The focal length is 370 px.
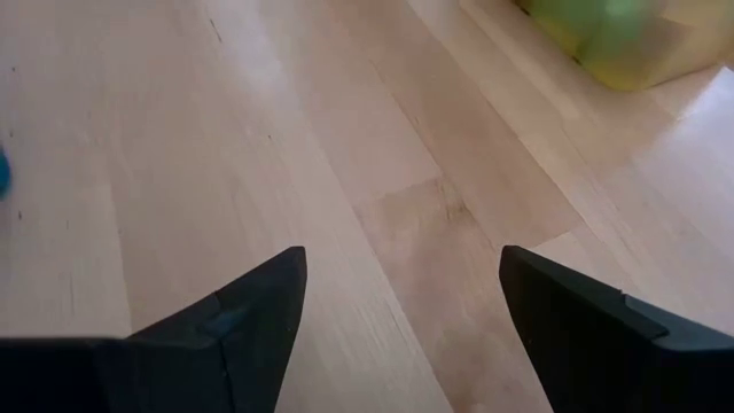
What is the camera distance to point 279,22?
22.6 centimetres

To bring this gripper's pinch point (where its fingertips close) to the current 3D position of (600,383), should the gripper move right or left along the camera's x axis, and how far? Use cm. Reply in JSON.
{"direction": "right", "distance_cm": 3.2}

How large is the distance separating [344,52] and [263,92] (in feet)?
0.182

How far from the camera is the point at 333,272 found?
149mm

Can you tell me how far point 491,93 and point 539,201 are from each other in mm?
70

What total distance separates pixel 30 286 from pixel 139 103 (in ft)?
0.316

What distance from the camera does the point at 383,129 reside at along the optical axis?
18.8 centimetres

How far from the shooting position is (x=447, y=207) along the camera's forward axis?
0.548 ft

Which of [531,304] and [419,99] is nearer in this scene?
[531,304]

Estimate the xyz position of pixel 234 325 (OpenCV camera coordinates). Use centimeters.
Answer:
(-2.4, 2.1, 6.6)

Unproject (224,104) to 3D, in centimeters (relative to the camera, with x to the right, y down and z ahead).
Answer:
(-7.3, -5.2, 19.0)

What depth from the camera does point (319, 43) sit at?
0.717 feet

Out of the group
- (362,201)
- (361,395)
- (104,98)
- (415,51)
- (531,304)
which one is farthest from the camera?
(415,51)

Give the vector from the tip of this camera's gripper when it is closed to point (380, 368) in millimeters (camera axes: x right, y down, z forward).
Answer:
(-5, 40, 22)

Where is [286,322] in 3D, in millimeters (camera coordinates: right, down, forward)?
(-20, 30, 93)

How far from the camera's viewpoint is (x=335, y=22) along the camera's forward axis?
22.9cm

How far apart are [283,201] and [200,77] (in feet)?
0.304

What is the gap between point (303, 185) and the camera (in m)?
0.168

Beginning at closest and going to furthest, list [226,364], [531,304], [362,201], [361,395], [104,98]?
[226,364] → [531,304] → [361,395] → [362,201] → [104,98]

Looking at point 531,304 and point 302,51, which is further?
point 302,51

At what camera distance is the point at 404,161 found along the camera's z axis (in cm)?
17.9

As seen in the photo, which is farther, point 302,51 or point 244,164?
point 302,51

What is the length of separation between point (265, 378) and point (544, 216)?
5.47 inches

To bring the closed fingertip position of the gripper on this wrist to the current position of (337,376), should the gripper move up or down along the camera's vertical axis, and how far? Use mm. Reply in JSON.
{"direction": "down", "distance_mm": 42}

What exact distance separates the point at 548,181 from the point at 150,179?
0.185 meters

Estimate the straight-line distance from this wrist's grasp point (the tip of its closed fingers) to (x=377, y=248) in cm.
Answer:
4.6

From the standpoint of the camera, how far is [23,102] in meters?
0.182
